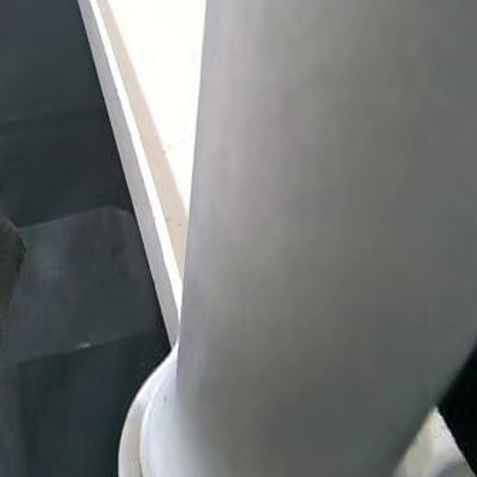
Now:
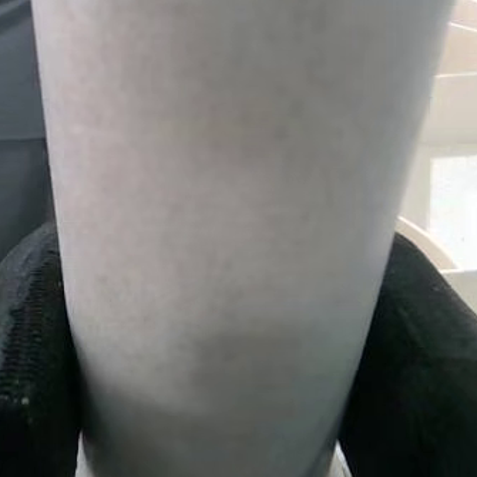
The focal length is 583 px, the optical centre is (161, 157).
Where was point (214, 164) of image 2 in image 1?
out of view
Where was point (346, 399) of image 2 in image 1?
on the gripper
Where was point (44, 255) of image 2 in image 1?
on the gripper
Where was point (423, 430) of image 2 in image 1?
on the gripper
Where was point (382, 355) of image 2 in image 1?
on the gripper
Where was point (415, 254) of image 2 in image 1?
on the gripper
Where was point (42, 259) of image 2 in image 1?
on the gripper
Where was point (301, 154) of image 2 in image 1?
out of view
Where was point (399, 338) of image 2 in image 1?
on the gripper
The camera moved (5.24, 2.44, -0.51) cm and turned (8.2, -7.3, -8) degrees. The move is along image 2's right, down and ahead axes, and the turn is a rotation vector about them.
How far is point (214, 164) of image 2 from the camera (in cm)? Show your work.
Match in image 1: out of view, so can't triangulate
Estimated depth ~ 5.1 cm
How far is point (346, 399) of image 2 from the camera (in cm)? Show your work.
Match in image 1: it moves with the camera, so can't triangulate
Estimated depth ~ 6.8 cm
